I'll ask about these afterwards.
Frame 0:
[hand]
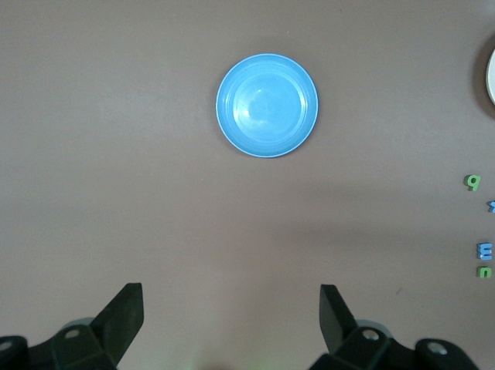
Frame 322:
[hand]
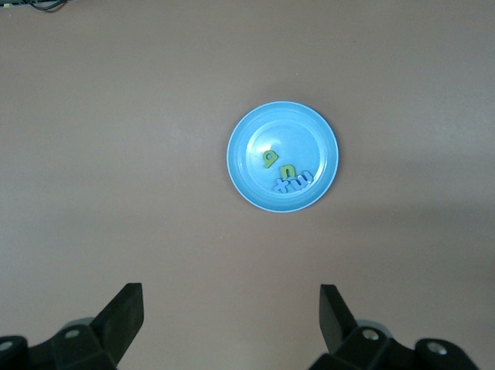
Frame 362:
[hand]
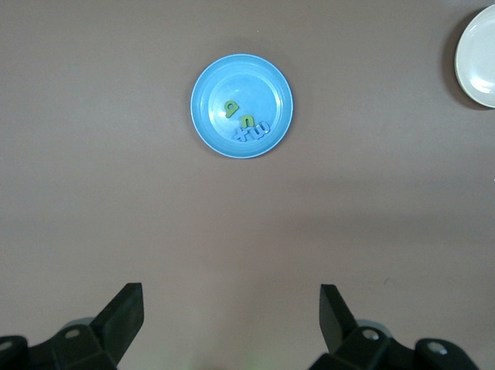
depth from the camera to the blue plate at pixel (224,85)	59.2 cm
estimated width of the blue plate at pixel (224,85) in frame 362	20.1 cm
